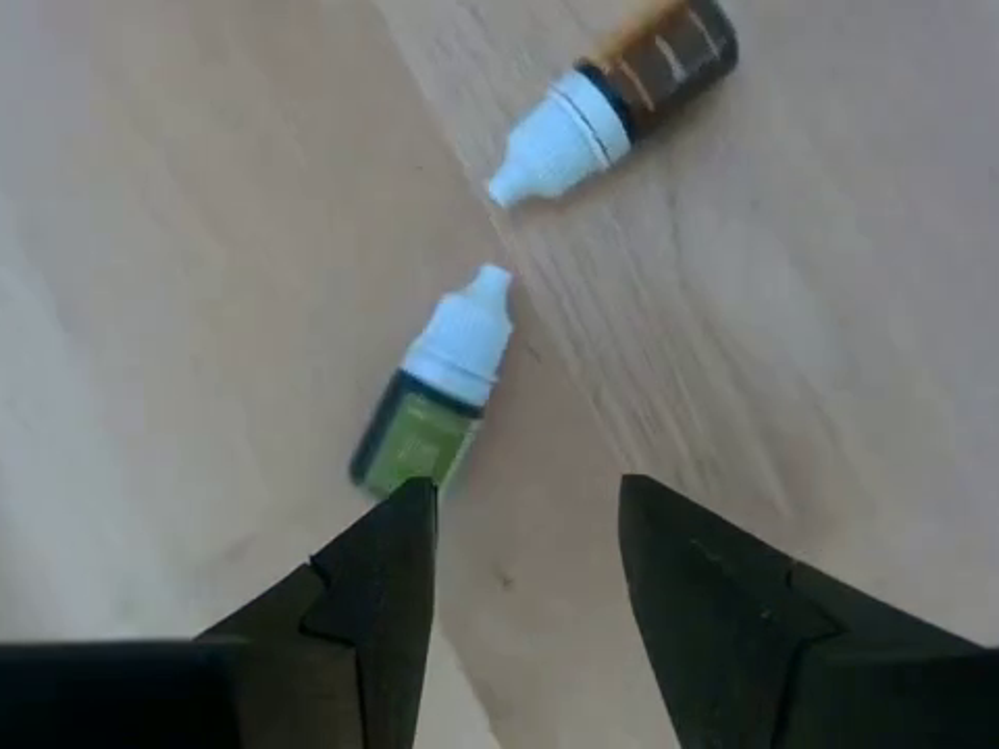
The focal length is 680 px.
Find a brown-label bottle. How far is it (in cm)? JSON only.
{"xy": [667, 55], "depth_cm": 11.4}
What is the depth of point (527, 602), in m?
0.136
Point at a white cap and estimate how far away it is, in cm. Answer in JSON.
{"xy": [452, 356], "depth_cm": 12.4}
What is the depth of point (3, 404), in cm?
16.2
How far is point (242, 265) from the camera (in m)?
0.149
